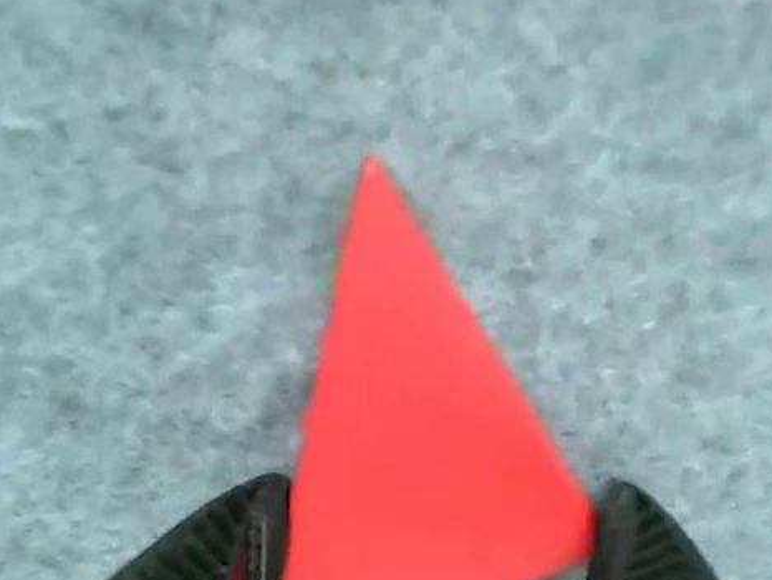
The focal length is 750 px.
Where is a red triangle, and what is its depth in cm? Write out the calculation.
Location: (436, 501)
Edges: (304, 438), (584, 494)
Size in the image = √((584 - 304)² + (494 - 438)²) = 286 px
Real size ≈ 4.2 cm
Distance = focal length × real size / size in the image = 750 × 4.2 / 286 = 11.0 cm
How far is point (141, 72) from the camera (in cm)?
9.4
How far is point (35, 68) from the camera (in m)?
0.094
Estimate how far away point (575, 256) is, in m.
0.102
